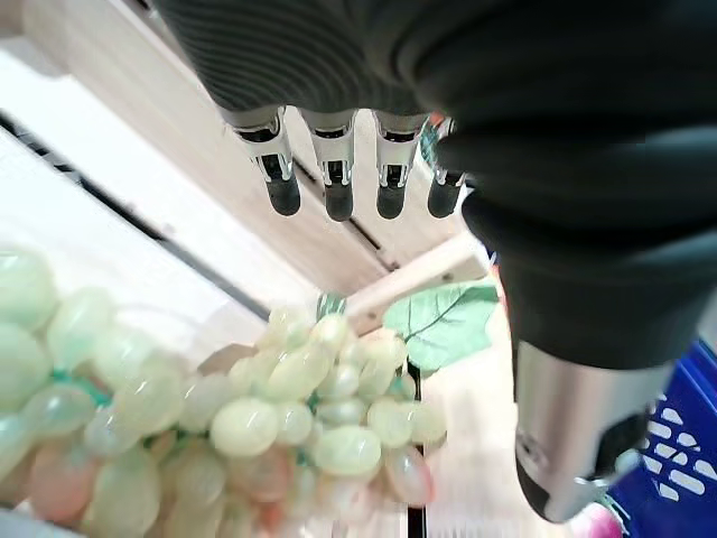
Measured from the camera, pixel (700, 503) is 34.0 centimeters away.
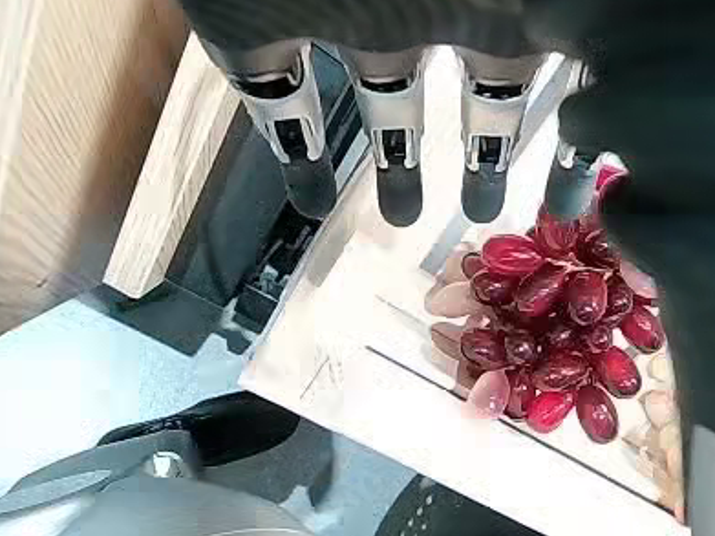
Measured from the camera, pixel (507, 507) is 23.3 centimeters away.
